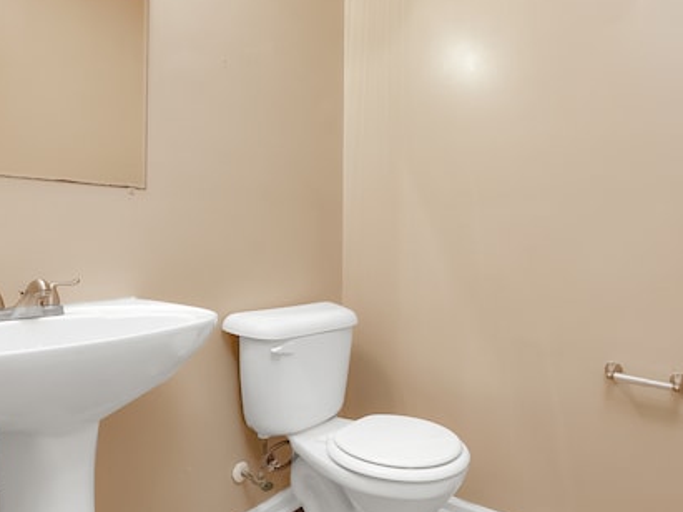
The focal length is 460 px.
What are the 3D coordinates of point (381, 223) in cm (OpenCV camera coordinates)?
(16, -13, 176)

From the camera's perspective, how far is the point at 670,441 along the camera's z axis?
1.21m

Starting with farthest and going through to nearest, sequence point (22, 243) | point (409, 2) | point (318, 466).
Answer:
1. point (409, 2)
2. point (318, 466)
3. point (22, 243)

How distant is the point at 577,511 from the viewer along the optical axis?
1.36 meters

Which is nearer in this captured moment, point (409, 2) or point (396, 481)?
point (396, 481)

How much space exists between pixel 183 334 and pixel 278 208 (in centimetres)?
80

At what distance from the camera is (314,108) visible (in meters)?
1.73

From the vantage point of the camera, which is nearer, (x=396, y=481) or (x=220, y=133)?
(x=396, y=481)

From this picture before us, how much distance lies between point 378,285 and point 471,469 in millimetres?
718

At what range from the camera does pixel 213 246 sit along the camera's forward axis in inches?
55.6

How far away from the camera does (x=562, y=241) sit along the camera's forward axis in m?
1.35

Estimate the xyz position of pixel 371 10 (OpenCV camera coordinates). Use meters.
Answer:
(0.12, -0.98, 1.77)

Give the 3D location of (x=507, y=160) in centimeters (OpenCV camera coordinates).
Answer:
(54, -31, 145)

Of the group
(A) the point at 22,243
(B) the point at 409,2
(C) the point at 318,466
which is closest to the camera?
(A) the point at 22,243

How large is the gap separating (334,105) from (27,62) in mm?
1046

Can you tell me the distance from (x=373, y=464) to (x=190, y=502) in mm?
605

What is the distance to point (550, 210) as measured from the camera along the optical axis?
4.49ft

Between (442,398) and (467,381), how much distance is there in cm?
12

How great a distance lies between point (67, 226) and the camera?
1.11m

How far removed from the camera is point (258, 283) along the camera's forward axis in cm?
155

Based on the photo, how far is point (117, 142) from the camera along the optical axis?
1.19 meters

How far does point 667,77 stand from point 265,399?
1.45 metres
